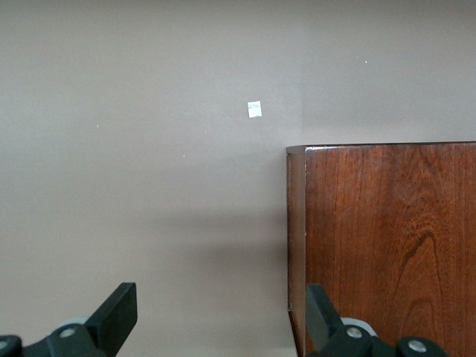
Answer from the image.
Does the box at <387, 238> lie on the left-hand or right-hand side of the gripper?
right
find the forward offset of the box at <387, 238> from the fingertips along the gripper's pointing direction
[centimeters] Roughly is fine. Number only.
20
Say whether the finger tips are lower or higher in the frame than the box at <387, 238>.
lower
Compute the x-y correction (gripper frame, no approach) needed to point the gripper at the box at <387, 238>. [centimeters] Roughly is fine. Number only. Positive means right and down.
(20, 3)
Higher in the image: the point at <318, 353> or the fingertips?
the fingertips
